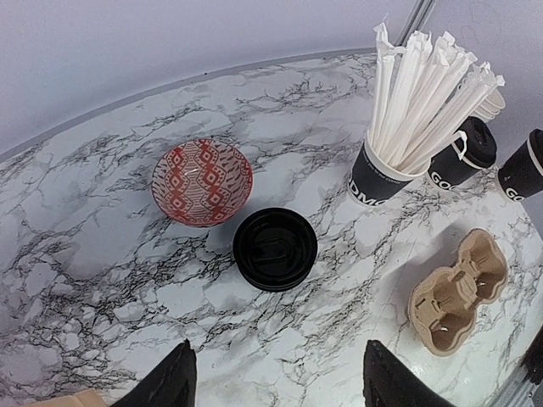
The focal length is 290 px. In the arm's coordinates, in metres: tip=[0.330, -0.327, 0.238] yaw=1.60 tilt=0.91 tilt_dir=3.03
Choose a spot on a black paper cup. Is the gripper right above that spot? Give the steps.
Black paper cup: pixel (519, 180)
Going straight down, the gripper lands at: (247, 347)
Gap right in the image ~ 0.388 m
Gap up in the image ~ 0.185 m
Image right, in the arm's axes = (cos(yaw), sin(yaw)) = (cos(1.60), sin(1.60)) = (-0.029, 1.000)
Image up, in the arm's axes = (-sin(yaw), cos(yaw)) = (-1.000, -0.029)
Move = gap right * image right + gap up * image up = 0.388 * (-0.029, 1.000) + 0.185 * (-1.000, -0.029) = (-0.196, 0.383) m
Target = tip + move = (0.330, -0.327) + (-0.196, 0.383) = (0.134, 0.056) m
Length of the move = sqrt((-0.196)**2 + 0.383**2) = 0.430 m
Lined up (within 0.02 m)? 0.430 >= 0.02, so no
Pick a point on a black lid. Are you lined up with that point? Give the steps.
Black lid: pixel (274, 241)
Going straight down, the gripper lands at: (247, 347)
Gap right in the image ~ 0.028 m
Gap up in the image ~ 0.119 m
Image right, in the arm's axes = (cos(yaw), sin(yaw)) = (cos(1.60), sin(1.60)) = (-0.029, 1.000)
Image up, in the arm's axes = (-sin(yaw), cos(yaw)) = (-1.000, -0.029)
Move = gap right * image right + gap up * image up = 0.028 * (-0.029, 1.000) + 0.119 * (-1.000, -0.029) = (-0.120, 0.025) m
Target = tip + move = (0.330, -0.327) + (-0.120, 0.025) = (0.210, -0.302) m
Length of the move = sqrt((-0.120)**2 + 0.025**2) = 0.123 m
Lined up (within 0.02 m)? 0.123 >= 0.02, so no
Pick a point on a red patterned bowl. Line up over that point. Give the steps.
Red patterned bowl: pixel (202, 178)
Going straight down, the gripper lands at: (247, 347)
Gap right in the image ~ -0.064 m
Gap up in the image ~ 0.209 m
Image right, in the arm's axes = (cos(yaw), sin(yaw)) = (cos(1.60), sin(1.60)) = (-0.029, 1.000)
Image up, in the arm's axes = (-sin(yaw), cos(yaw)) = (-1.000, -0.029)
Move = gap right * image right + gap up * image up = -0.064 * (-0.029, 1.000) + 0.209 * (-1.000, -0.029) = (-0.207, -0.070) m
Target = tip + move = (0.330, -0.327) + (-0.207, -0.070) = (0.123, -0.397) m
Length of the move = sqrt((-0.207)**2 + (-0.070)**2) = 0.219 m
Lined up to begin with (within 0.02 m)? 0.219 >= 0.02, so no
